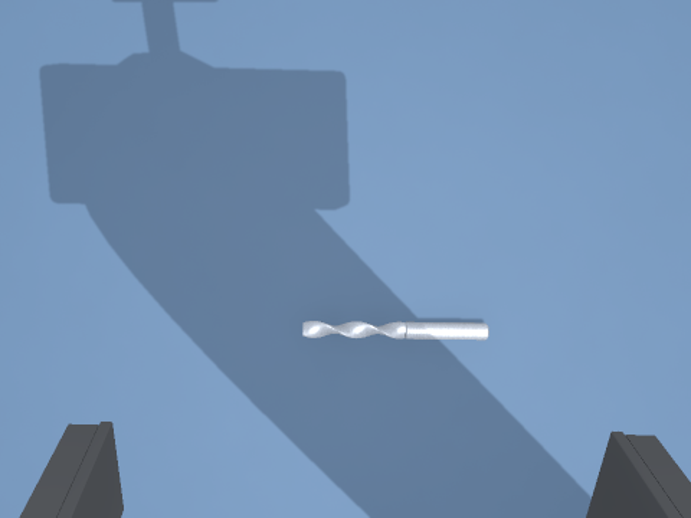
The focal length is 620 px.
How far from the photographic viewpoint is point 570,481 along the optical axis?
0.364 m

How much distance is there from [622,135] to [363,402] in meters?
0.210

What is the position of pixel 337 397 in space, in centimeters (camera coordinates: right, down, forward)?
(-0.5, 7.9, 35.2)

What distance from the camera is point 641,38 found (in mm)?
357

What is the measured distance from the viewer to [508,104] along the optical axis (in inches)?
13.90

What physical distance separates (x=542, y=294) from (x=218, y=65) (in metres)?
0.223

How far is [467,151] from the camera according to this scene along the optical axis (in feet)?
1.156

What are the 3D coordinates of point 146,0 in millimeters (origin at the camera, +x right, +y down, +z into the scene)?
(-110, -143, 336)

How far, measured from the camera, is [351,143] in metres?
0.347

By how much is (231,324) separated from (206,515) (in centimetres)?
11.1

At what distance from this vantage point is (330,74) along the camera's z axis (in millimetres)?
345

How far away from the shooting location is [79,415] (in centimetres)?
34.2

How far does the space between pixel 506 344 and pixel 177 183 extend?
207 mm

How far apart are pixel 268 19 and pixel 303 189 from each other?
96mm

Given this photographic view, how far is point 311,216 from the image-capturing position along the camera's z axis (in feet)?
1.139

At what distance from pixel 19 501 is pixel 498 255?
0.306 metres

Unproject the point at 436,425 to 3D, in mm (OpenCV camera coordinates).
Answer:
(52, 95, 357)

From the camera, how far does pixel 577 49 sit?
0.355 metres
